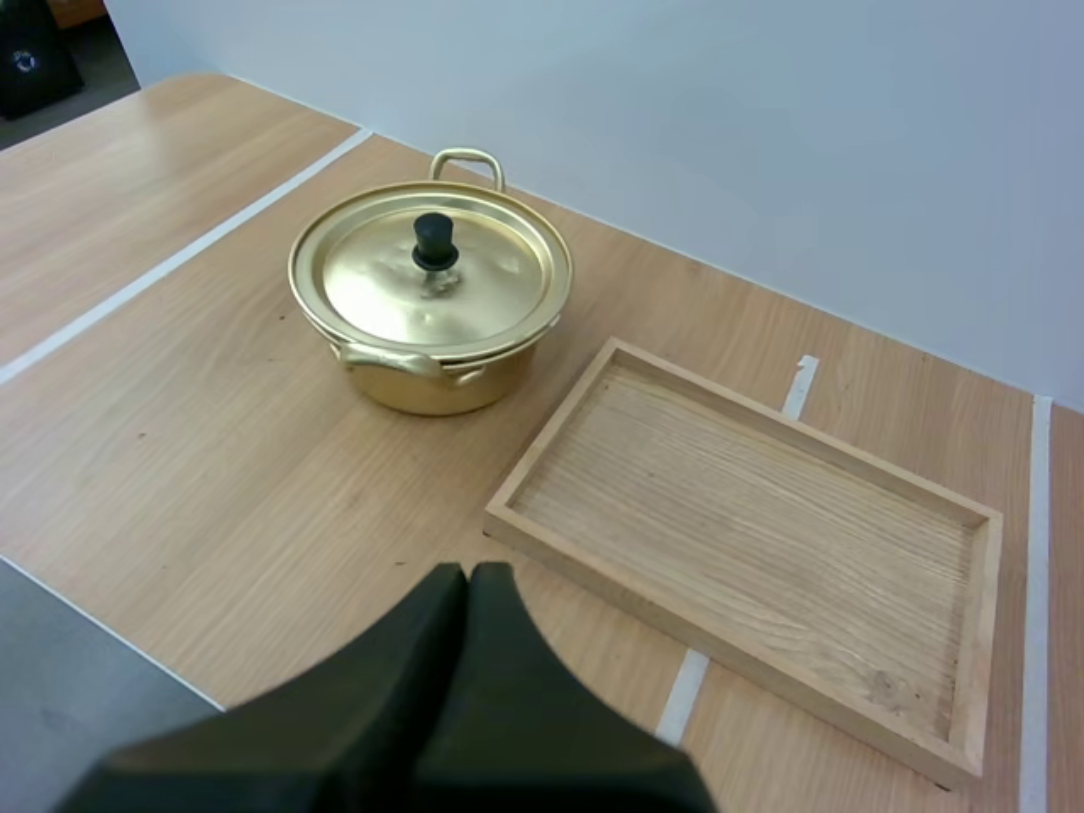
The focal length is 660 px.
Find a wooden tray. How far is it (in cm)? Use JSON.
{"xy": [746, 510], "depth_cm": 38.5}
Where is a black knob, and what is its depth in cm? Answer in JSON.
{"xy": [436, 237], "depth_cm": 37.7}
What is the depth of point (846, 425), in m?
0.45
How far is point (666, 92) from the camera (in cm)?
46.3
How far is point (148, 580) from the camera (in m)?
0.33
